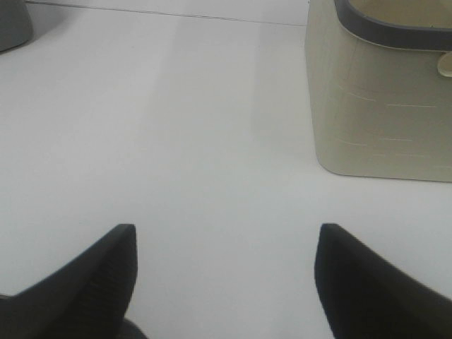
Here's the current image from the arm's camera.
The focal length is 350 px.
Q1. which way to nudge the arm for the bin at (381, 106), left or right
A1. right

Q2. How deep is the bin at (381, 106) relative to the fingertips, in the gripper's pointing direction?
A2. approximately 9.4 in

